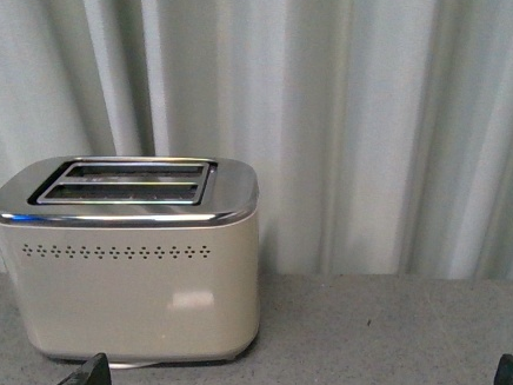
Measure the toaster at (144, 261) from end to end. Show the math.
True span ≈ 23.6 cm
Edge pixels: (4, 261), (257, 261)
Span in the image = 257 − 4 = 253 px
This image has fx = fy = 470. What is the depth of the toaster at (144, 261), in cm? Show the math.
Distance = focal length × true span ÷ span in the image = 470 × 23.6 ÷ 253 = 43.8 cm
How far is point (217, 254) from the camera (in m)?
0.420
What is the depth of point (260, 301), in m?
0.601
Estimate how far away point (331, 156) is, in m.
0.619
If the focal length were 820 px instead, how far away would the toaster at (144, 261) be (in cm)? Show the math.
Distance = focal length × true span ÷ span in the image = 820 × 23.6 ÷ 253 = 76.5 cm
